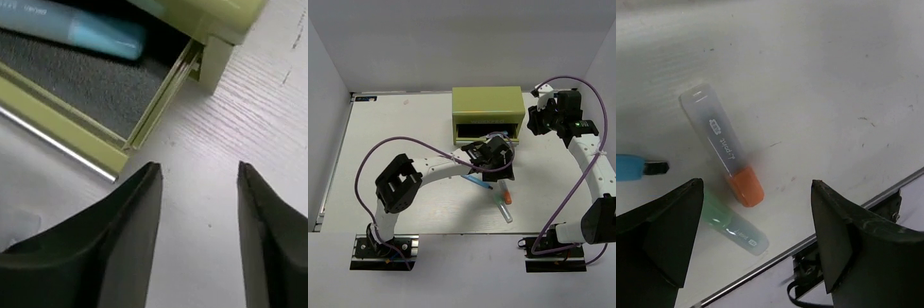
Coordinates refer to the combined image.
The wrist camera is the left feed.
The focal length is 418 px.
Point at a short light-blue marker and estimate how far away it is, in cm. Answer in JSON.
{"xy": [47, 19], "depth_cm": 25.6}
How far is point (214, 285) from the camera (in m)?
0.35
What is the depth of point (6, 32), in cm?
27.0
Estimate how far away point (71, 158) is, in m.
0.35
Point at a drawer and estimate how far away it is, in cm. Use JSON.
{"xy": [4, 93], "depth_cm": 21.3}
